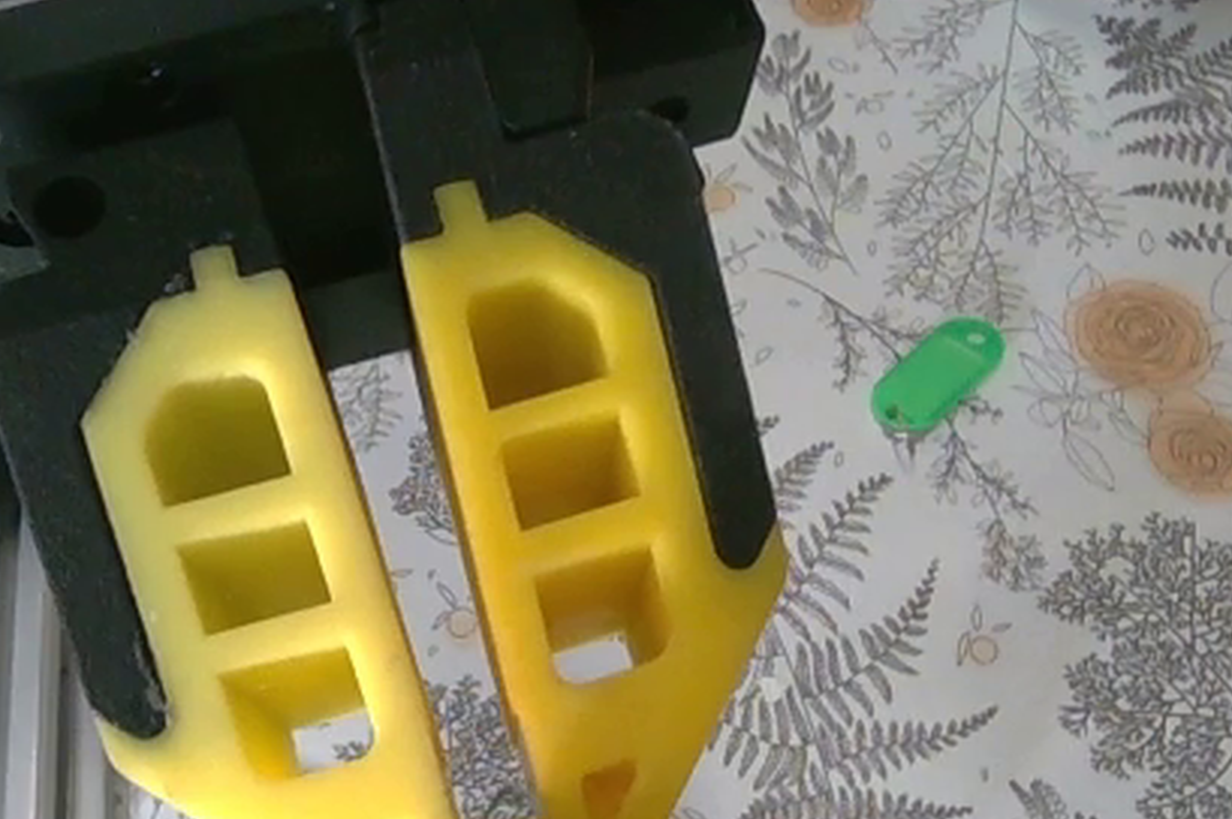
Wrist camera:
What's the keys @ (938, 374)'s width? Around 21mm across.
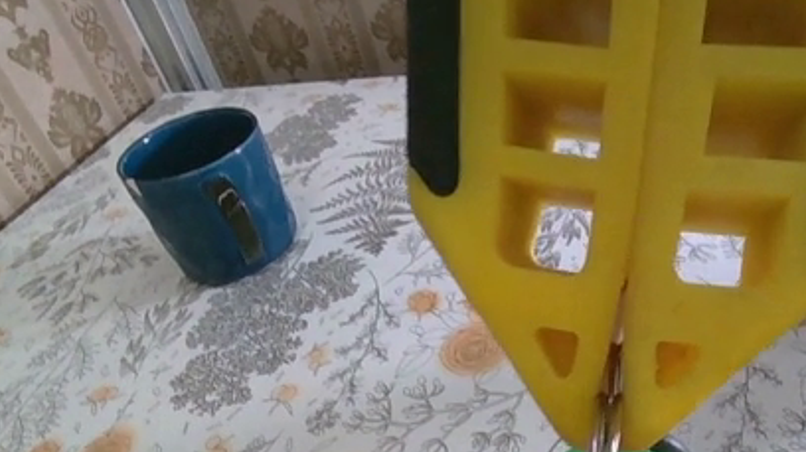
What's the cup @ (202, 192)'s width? Around 84mm across.
